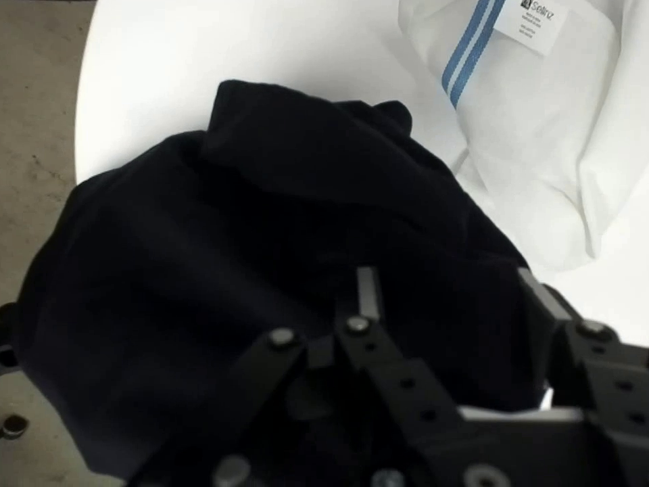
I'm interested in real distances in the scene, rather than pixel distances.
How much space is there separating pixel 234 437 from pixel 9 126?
58.71 inches

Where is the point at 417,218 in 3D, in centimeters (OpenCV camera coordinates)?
(3.3, -0.9, 17.5)

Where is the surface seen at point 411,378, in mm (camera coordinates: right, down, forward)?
(17, 27, 97)

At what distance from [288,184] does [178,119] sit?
0.356m

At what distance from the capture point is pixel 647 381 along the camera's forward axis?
0.313 ft

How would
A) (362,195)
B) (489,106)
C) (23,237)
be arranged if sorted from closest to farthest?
1. (362,195)
2. (489,106)
3. (23,237)

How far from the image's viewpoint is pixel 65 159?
132.7cm

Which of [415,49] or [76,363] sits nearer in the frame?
[76,363]

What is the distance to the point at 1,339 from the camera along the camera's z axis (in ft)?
0.978

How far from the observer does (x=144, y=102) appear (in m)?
0.499

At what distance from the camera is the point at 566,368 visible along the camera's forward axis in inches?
4.55

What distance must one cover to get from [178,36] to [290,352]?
1.453 ft

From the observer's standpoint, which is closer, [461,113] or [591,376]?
[591,376]

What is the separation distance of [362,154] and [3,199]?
4.901 feet

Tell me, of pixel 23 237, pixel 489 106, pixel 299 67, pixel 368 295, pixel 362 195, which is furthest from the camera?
pixel 23 237

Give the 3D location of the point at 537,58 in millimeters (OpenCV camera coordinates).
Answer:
(178, -154, 405)

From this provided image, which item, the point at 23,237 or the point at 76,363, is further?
the point at 23,237

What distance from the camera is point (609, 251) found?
492 millimetres

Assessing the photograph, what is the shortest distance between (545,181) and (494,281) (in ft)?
1.060

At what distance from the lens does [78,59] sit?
1.227 metres

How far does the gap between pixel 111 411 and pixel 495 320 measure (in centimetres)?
13.4

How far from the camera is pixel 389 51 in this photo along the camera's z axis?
45.4 centimetres

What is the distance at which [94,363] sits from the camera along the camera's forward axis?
0.602 feet
